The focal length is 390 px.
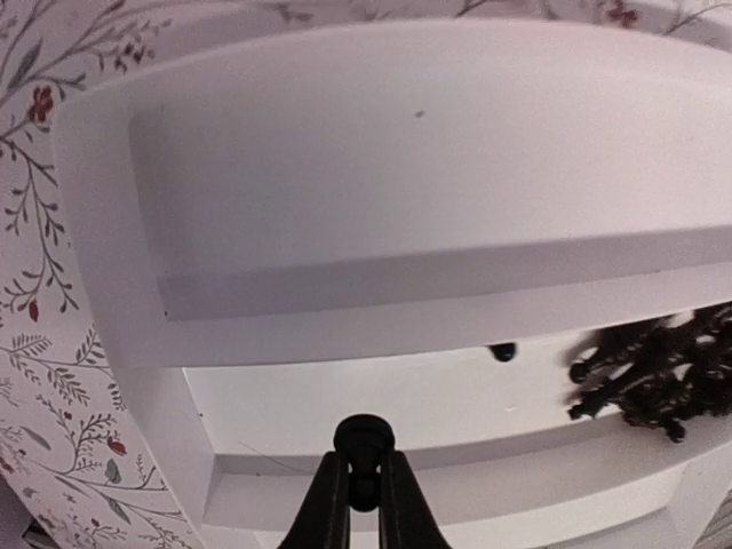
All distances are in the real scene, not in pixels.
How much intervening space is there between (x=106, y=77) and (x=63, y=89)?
0.02 m

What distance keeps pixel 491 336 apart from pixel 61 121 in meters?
0.18

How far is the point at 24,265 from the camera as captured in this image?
0.428 ft

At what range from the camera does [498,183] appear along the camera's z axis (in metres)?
0.12

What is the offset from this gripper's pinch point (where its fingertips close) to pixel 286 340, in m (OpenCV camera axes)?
(-0.027, -0.027, 0.040)

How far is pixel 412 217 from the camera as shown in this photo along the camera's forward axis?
12.0cm

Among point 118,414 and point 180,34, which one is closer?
point 180,34

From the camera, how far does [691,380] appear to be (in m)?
0.12

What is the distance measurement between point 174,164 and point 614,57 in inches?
6.08

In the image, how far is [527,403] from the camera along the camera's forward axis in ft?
0.46

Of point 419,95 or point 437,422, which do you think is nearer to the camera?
point 419,95

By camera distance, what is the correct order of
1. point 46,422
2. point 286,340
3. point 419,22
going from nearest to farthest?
1. point 419,22
2. point 286,340
3. point 46,422

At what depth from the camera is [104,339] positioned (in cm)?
13.7

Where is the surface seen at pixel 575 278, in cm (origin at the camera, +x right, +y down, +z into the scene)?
(7.6, 0.3, 12.5)

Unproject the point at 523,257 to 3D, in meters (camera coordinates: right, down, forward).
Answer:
(0.054, -0.004, 0.123)

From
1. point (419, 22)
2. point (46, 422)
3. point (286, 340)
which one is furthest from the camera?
point (46, 422)

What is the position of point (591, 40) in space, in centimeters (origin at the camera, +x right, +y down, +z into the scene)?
(7.7, -7.7, 10.0)

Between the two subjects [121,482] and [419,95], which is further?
[121,482]

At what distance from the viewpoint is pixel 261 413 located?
145 millimetres

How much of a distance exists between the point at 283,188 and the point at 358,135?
0.03 m

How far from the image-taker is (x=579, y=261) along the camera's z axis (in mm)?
123

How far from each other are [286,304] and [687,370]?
17.4 centimetres

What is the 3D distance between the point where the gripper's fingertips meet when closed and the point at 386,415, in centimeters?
5.0

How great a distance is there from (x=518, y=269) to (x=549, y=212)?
22mm

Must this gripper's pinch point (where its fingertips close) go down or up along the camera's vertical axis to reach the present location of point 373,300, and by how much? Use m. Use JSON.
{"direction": "up", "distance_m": 0.042}

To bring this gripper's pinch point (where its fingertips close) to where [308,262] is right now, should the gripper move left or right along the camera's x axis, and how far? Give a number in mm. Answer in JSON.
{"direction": "left", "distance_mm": 18}

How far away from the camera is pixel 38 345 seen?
0.14 meters
